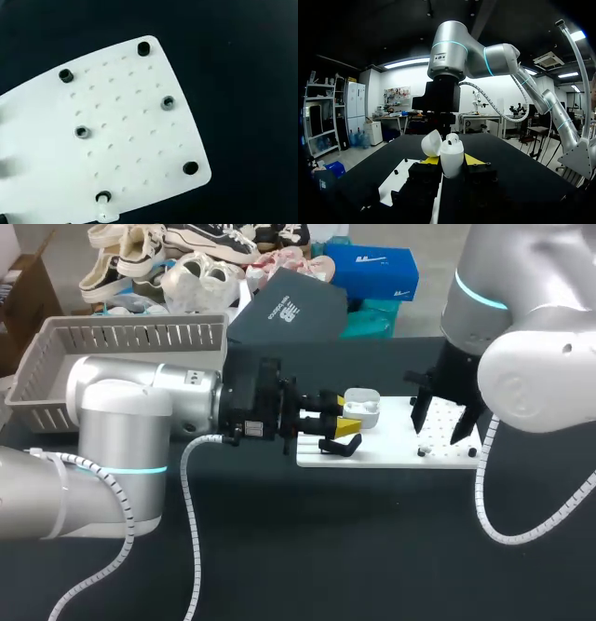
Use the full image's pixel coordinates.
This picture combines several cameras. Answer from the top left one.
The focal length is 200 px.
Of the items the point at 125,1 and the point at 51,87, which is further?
the point at 125,1

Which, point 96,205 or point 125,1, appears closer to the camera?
point 96,205

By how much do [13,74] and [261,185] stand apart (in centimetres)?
31.1

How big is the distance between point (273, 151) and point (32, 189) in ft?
0.857

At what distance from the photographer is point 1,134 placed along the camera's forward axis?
0.545ft

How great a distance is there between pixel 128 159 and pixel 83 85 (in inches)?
3.32

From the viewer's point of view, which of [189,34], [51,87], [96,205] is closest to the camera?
[96,205]

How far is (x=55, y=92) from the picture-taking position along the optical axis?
0.180m

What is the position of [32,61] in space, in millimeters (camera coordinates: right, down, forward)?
(-134, -67, 199)

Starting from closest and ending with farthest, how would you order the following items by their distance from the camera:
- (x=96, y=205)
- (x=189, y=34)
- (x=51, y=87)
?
(x=96, y=205)
(x=51, y=87)
(x=189, y=34)

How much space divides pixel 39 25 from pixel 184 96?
0.202 m

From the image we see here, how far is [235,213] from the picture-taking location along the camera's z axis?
16.8 cm

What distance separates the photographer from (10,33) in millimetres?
212

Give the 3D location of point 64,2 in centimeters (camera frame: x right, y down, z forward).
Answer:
(-10.6, -16.0, 22.5)

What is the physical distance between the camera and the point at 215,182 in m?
0.175

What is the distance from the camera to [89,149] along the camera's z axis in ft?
0.552

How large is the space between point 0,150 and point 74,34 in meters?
0.158

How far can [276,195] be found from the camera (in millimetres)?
176

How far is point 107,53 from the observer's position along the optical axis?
7.61 inches

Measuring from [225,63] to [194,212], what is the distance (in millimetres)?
161

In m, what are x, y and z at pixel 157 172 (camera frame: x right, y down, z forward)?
(0.008, 0.053, 0.167)

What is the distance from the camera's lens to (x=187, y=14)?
22.5 centimetres

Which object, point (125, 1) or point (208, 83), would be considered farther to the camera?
point (125, 1)
